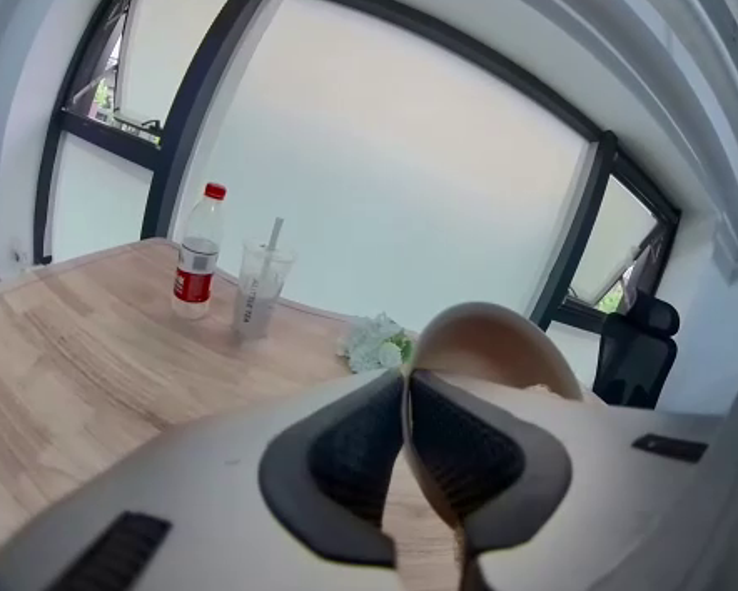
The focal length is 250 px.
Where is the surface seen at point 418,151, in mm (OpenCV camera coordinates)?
(171, -517, 790)

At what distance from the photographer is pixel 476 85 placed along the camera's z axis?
68.9cm

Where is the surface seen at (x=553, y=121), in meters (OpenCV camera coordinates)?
(0.797, -0.726, 0.738)

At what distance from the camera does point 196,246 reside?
13.45 inches

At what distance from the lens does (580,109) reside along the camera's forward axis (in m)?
0.65

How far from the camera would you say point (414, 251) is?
93.6 centimetres

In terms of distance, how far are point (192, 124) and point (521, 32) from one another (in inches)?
46.19

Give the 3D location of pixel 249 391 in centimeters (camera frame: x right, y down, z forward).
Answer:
(-16.0, 13.3, 33.1)

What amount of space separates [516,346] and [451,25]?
3.553ft

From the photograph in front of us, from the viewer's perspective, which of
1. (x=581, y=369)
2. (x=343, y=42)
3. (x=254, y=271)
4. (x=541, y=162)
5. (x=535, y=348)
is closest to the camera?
(x=535, y=348)

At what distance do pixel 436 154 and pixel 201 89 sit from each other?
0.88 m

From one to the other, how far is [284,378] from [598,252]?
165.4 centimetres

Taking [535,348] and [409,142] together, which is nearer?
[535,348]

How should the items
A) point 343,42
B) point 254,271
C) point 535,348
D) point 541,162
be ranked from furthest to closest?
point 541,162, point 343,42, point 254,271, point 535,348

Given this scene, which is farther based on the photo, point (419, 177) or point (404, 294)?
point (404, 294)

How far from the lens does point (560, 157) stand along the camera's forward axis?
80.6cm

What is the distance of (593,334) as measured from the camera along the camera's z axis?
1.16 metres

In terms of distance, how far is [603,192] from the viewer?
2.573 ft

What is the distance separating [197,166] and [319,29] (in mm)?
688

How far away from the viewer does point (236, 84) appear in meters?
0.67

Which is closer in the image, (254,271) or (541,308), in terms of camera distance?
(254,271)

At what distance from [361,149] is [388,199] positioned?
0.673 ft

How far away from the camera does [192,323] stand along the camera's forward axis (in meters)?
0.39
